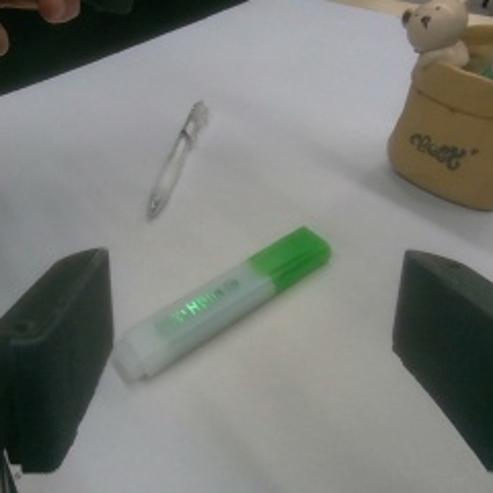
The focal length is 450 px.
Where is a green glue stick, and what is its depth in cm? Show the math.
Location: (190, 321)
Opposite edges: (207, 284), (232, 322)
Span in the image = sqrt((232 - 207)**2 + (322 - 284)**2) = 45 px
Real span ~ 2.2 cm
Distance from the camera = focal length * real span / span in the image = 450 * 2.2 / 45 = 22.0 cm
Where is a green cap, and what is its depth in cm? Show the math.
Location: (296, 253)
Opposite edges: (280, 240), (304, 276)
Span in the image = sqrt((304 - 280)**2 + (276 - 240)**2) = 43 px
Real span ~ 2.3 cm
Distance from the camera = focal length * real span / span in the image = 450 * 2.3 / 43 = 24.1 cm
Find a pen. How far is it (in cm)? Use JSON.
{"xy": [196, 120], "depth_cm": 36.4}
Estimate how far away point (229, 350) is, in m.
0.21
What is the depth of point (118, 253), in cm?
27.2
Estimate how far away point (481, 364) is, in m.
0.07
